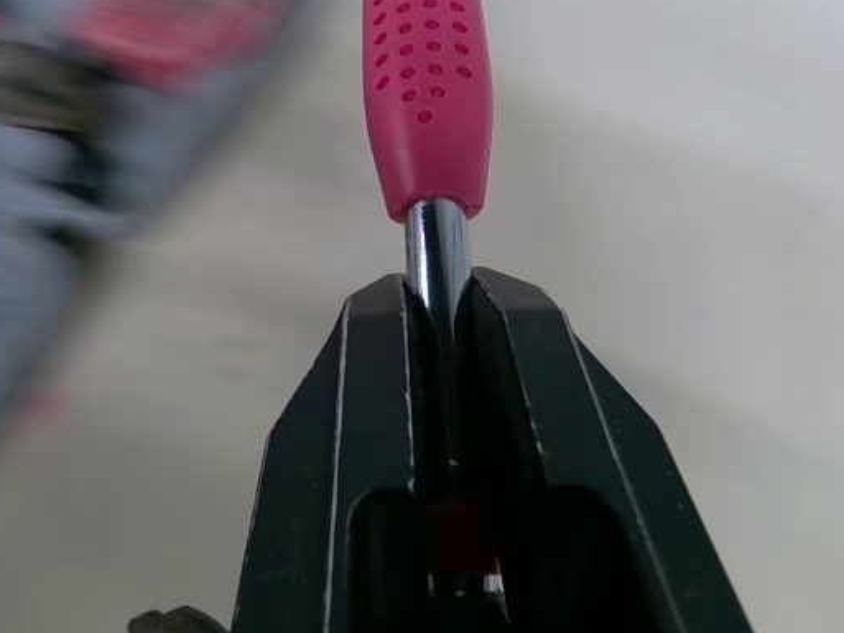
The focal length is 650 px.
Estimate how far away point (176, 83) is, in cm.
18.9
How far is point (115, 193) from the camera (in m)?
0.168
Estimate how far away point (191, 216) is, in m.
0.178
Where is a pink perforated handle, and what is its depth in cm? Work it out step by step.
Location: (426, 66)
Edges: (363, 40), (483, 38)
Span in the image = √((483 − 363)² + (40 − 38)²) = 120 px
Real span ≈ 2.1 cm
Distance from the camera = focal length × real span / span in the image = 650 × 2.1 / 120 = 11.4 cm
